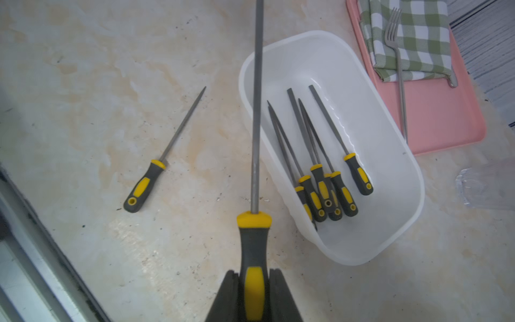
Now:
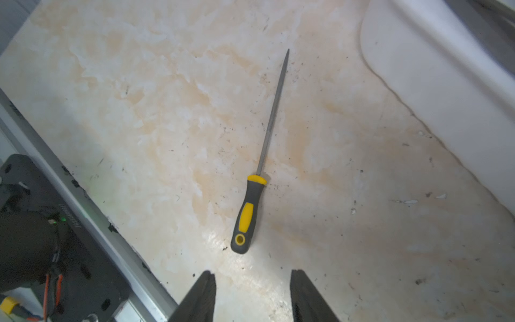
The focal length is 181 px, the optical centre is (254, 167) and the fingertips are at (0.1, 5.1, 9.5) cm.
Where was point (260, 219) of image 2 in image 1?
[154, 192]
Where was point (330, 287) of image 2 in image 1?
[191, 245]
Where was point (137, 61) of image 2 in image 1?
[78, 40]
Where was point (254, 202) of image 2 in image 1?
[152, 178]
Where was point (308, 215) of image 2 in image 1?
[189, 196]
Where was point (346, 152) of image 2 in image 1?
[223, 162]
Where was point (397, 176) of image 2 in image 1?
[248, 184]
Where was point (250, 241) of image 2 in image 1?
[141, 205]
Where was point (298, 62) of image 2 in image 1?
[209, 97]
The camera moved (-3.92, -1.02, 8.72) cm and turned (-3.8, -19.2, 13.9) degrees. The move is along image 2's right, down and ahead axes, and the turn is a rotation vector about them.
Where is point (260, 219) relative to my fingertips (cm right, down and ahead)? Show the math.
Same point in image 1: (154, 192)
Lens distortion: small
With the camera's turn undone = (154, 192) rotated by (3.8, 19.2, -13.9) degrees = (229, 192)
Disparity in x = 229 - 260 = -31 px
Pixels from centre = 229 - 254 = -25 px
Depth = (focal length * move right - pixels from centre * move ahead) / disparity = (181 * (-3.92) - (-25) * 8.72) / (-31) = (-709.52 - (-218)) / (-31) = -491.52 / (-31) = 15.9 cm
Right of the camera ≈ 0.6 cm
Down from the camera ≈ 4.3 cm
Offset = (right, down, depth) - fingertips = (0.6, 4.3, 15.9) - (0.1, 5.1, 9.5) = (0.5, -0.8, 6.4) cm
Would the fingertips close on that exact spot? no
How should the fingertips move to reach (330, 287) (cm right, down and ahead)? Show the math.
Same point in image 1: (191, 245)
Lens distortion: small
With the camera's turn undone = (191, 245) rotated by (3.8, 19.2, -13.9) degrees = (272, 233)
Disparity in x = 272 - 330 = -58 px
Pixels from centre = 272 - 254 = 18 px
Depth = (focal length * move right - pixels from centre * move ahead) / disparity = (181 * (-3.92) - 18 * 8.72) / (-58) = (-709.52 - 156.96) / (-58) = -866.48 / (-58) = 14.9 cm
Right of the camera ≈ 6.3 cm
Down from the camera ≈ 9.2 cm
Offset = (right, down, depth) - fingertips = (6.3, 9.2, 14.9) - (0.1, 5.1, 9.5) = (6.2, 4.1, 5.4) cm
Would the fingertips close on that exact spot? no
